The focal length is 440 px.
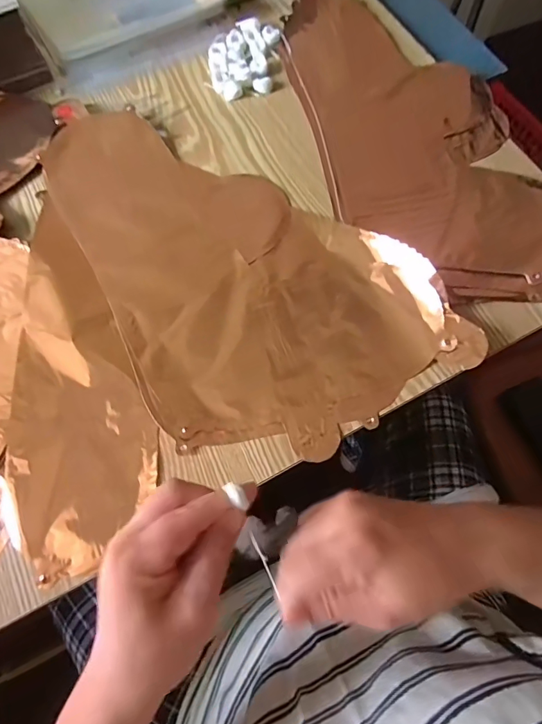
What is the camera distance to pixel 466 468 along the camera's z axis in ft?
1.816

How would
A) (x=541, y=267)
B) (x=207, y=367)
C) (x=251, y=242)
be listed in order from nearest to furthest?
(x=207, y=367), (x=251, y=242), (x=541, y=267)

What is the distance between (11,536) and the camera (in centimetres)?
33.1

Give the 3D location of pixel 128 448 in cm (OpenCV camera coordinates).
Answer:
(-11.5, 7.0, 35.2)

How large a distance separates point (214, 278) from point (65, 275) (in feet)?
0.451

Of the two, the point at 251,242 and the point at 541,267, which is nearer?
the point at 251,242

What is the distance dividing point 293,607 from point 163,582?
7.0 cm

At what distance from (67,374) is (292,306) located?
20.4 centimetres

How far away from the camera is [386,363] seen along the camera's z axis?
37.3 centimetres

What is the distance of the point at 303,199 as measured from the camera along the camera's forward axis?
44.1 cm

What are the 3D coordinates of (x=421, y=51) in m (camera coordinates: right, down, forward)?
(0.179, -0.369, 0.518)

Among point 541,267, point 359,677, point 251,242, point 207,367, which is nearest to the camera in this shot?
point 359,677

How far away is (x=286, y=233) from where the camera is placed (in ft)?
1.389

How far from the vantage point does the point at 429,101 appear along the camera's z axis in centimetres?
47.7

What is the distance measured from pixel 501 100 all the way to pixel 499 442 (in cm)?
66.4

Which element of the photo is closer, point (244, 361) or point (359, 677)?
point (359, 677)

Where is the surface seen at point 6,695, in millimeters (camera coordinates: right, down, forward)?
(-422, 532, 694)

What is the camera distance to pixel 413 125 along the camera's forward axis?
46.4cm

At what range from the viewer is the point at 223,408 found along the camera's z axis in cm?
36.1

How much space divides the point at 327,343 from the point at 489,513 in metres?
0.179

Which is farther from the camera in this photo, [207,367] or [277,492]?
[277,492]

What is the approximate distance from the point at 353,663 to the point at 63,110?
58.5 centimetres

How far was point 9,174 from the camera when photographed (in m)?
0.447
